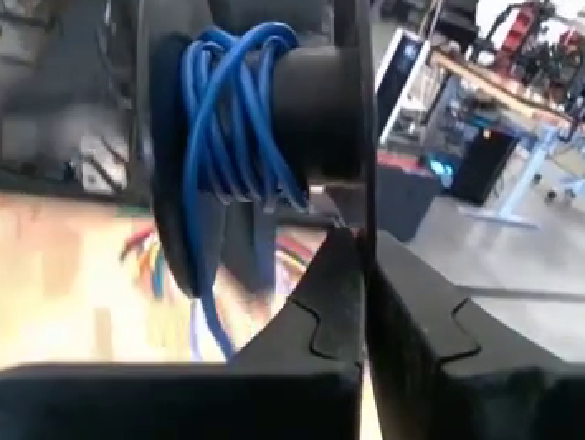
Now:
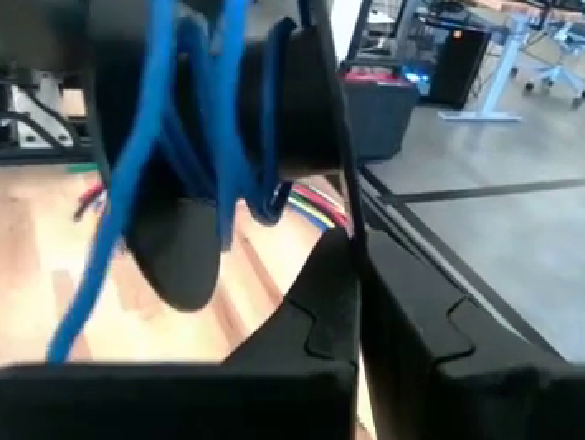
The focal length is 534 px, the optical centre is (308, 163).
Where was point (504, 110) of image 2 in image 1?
[524, 214]
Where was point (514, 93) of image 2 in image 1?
[536, 199]
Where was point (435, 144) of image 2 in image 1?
[452, 237]
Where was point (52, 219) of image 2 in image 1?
[101, 256]
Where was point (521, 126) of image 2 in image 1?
[539, 233]
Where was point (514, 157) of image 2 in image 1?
[528, 263]
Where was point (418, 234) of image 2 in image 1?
hidden
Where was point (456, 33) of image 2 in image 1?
[485, 133]
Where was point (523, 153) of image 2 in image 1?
[537, 259]
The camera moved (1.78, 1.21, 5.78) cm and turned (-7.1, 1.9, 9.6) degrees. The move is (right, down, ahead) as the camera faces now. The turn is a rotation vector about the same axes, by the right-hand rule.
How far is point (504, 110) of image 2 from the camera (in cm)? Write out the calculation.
Match in image 1: (524, 214)
Lens distortion: small
Corrected for the turn = (524, 214) rotated by (7.1, -1.9, -9.6) degrees = (504, 113)
Parallax in y = 113 - 110 = 3 px, too small to triangulate
Estimated depth ≈ 376.7 cm
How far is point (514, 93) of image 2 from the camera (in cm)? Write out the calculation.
Match in image 1: (536, 199)
Lens distortion: small
Corrected for the turn = (536, 199) rotated by (7.1, -1.9, -9.6) degrees = (513, 96)
Parallax in y = 96 - 93 = 3 px, too small to triangulate
Estimated depth ≈ 418.5 cm
